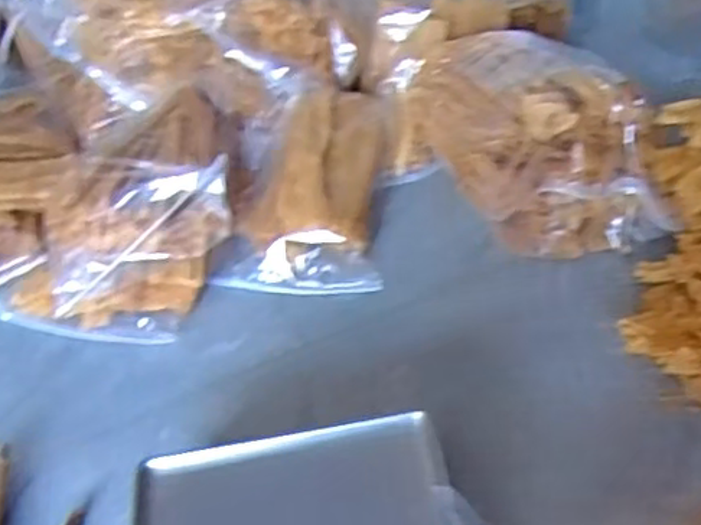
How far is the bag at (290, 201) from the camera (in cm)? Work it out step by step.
Opposite edges: (309, 80), (309, 295)
Physical size: about 33.9 cm
Size in the image = 295 - 80 = 215 px
Focal length: about 830 px
Distance = focal length * physical size / size in the image = 830 * 33.9 / 215 = 130.9 cm
